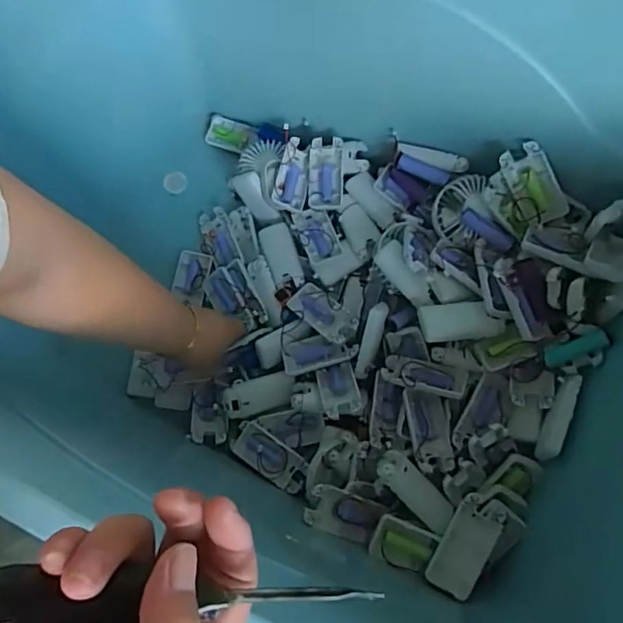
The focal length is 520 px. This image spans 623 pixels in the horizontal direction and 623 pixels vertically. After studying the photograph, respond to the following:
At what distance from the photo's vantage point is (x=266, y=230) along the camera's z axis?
713 millimetres

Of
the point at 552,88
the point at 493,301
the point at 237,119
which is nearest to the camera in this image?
the point at 552,88

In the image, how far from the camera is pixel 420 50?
0.517 meters

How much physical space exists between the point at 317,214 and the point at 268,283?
0.110m

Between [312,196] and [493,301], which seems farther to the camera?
[312,196]

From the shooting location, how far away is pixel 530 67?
471mm

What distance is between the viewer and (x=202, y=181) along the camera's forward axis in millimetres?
772

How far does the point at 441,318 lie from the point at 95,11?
0.522 metres

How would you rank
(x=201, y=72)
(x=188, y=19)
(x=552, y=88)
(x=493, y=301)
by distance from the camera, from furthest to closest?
(x=201, y=72) → (x=188, y=19) → (x=493, y=301) → (x=552, y=88)

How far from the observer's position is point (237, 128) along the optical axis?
76.5 centimetres

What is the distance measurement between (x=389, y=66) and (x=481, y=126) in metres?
0.119

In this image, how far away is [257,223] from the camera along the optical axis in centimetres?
72.4

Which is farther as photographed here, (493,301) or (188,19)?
(188,19)

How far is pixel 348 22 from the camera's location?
1.753 ft

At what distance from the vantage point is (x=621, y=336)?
52.7 cm

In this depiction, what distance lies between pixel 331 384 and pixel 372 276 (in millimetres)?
149

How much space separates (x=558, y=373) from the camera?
539mm

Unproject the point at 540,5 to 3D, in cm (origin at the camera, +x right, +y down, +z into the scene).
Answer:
(18.4, -24.6, 41.9)

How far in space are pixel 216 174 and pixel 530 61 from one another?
0.454 meters

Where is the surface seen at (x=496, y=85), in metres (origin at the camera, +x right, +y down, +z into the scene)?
(0.179, -0.218, 0.506)

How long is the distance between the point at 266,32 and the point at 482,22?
0.845 ft

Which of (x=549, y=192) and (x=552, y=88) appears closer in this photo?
(x=552, y=88)

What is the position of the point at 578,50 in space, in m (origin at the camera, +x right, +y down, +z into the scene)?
(0.223, -0.218, 0.437)
